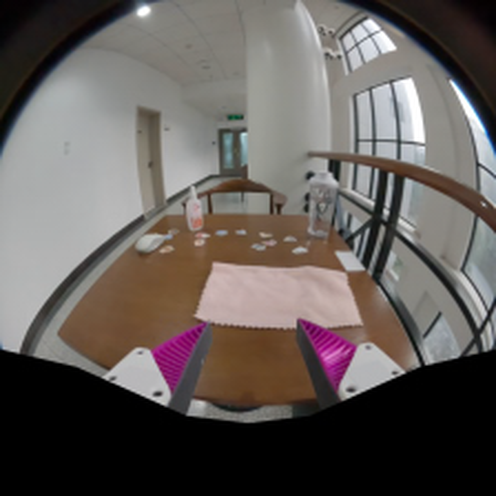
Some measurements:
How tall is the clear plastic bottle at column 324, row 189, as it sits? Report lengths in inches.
7.4
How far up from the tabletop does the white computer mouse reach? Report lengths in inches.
1.5
